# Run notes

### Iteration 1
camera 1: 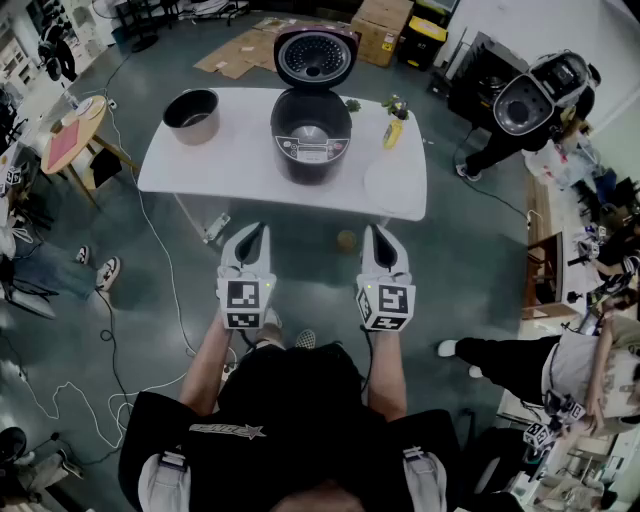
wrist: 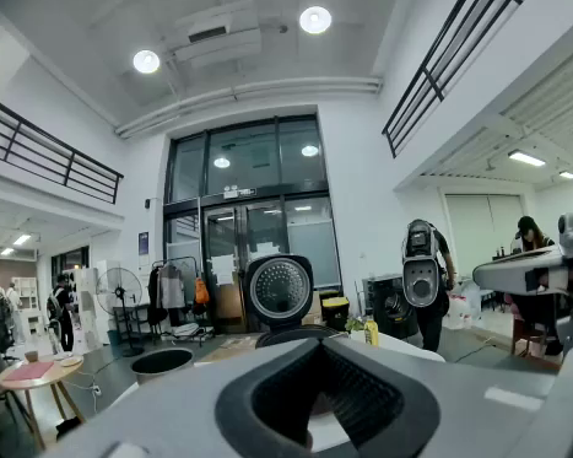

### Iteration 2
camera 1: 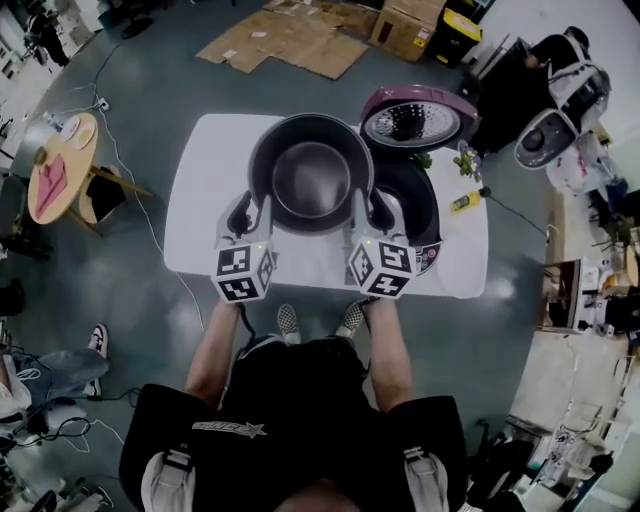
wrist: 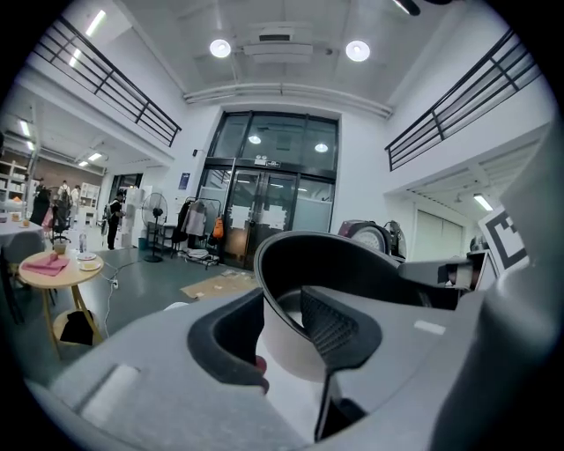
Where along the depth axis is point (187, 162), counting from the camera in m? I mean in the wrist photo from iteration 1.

4.0 metres

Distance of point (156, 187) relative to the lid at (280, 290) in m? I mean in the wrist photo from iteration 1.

4.1 metres

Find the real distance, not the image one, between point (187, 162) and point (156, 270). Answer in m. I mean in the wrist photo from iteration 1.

2.4 metres

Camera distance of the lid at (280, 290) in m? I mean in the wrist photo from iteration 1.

0.7 metres

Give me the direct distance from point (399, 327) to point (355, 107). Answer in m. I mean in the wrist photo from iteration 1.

4.2 metres

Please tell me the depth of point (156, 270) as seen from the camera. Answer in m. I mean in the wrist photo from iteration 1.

3.0 metres

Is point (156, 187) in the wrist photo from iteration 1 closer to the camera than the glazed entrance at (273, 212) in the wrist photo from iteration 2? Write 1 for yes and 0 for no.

0

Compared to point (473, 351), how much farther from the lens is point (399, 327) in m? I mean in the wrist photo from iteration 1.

0.9 metres

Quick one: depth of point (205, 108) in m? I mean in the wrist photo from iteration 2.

3.0 metres

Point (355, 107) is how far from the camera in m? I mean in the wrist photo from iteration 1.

3.5 metres

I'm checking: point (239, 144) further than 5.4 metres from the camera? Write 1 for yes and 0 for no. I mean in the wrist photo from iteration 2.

0

